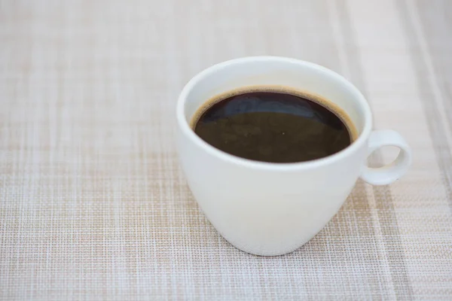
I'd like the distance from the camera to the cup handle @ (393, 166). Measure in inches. ~17.4in
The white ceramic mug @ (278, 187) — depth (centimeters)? ~39.5cm
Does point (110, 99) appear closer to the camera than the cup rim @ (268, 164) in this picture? No
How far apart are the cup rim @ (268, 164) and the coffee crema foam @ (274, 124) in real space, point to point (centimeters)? ~4.4cm
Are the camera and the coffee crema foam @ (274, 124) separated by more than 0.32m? Yes
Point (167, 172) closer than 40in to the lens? Yes
